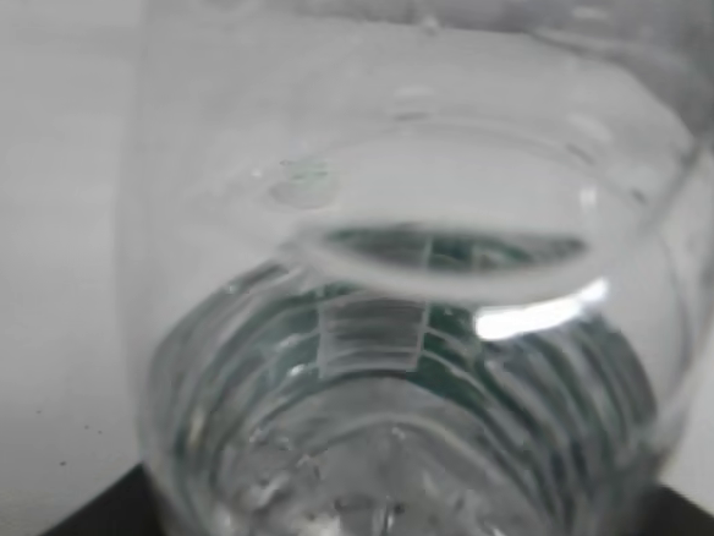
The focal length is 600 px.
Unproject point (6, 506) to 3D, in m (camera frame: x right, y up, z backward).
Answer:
(-0.087, -0.059, -0.154)

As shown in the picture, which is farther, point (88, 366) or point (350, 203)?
point (350, 203)

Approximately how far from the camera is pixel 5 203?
26.8cm

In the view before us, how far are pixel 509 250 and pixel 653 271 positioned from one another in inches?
2.51

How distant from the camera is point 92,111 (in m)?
0.356

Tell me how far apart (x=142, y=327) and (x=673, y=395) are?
0.606 feet

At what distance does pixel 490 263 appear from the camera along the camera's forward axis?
0.268m

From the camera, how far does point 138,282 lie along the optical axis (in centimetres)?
23.4

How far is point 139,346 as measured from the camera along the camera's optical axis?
0.672ft

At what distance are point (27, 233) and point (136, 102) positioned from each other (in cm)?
15.3

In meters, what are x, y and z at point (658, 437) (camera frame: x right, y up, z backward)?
(0.095, -0.053, -0.191)

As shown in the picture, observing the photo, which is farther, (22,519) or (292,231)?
(292,231)

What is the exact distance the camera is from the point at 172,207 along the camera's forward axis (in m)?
0.281

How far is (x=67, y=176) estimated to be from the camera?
0.958 feet

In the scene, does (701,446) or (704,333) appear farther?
(704,333)

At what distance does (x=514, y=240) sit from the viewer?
28.6 centimetres

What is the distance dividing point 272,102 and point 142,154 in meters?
0.101
